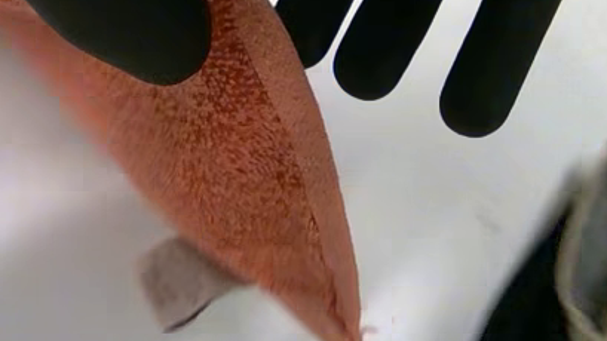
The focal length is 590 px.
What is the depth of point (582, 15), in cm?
52.6
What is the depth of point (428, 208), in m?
0.341
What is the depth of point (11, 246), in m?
0.244
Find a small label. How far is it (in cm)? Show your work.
Pixel: (181, 283)
Edge pixels: (164, 240), (207, 308)
Span in pixels = √((207 - 164)² + (308 - 240)²) = 80 px
Real span ≈ 3.7 cm
Distance = focal length × real span / span in pixels = 590 × 3.7 / 80 = 27.3 cm
